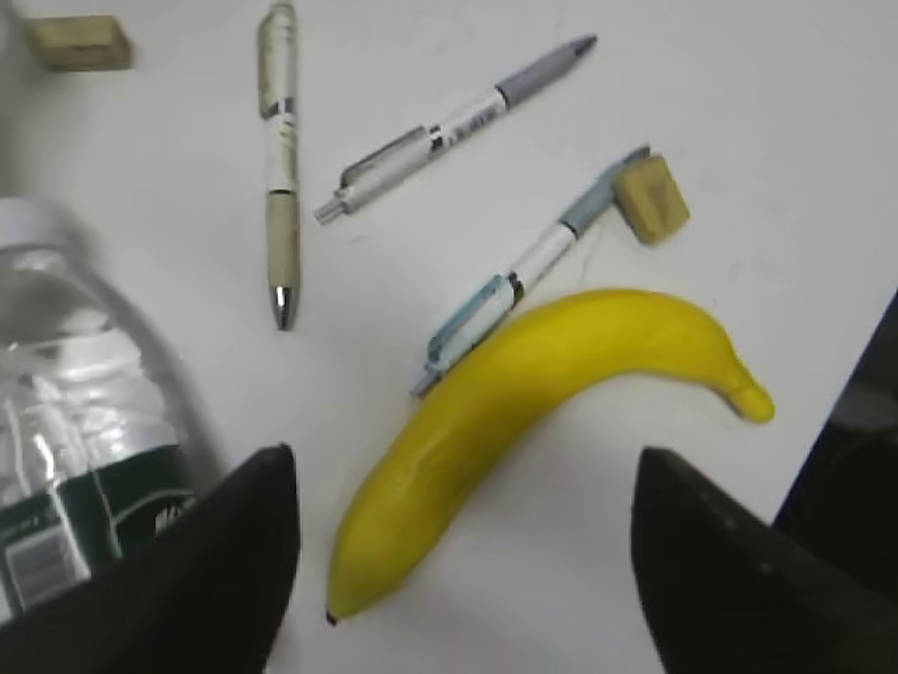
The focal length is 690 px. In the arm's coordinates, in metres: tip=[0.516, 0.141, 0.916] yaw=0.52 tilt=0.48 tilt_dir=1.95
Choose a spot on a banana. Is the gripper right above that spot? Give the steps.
Banana: at (519, 407)
Where the gripper would land: (431, 440)
Offset right in the picture ≈ 0.032 m
Offset up in the picture ≈ 0.011 m
Picture right, in the arm's axes = (cos(yaw), sin(yaw)) = (cos(0.52), sin(0.52)) = (0.868, 0.497)
Picture up, in the arm's axes = (-sin(yaw), cos(yaw)) = (-0.497, 0.868)
Move = offset right · picture right + offset up · picture up = 0.032 · (0.868, 0.497) + 0.011 · (-0.497, 0.868) = (0.022, 0.025) m
Goal = tip + move = (0.516, 0.141) + (0.022, 0.025) = (0.538, 0.166) m
Distance to move = √(0.022² + 0.025²) = 0.033 m
Lined up (within 0.02 m)? 0.033 ≥ 0.02, so no
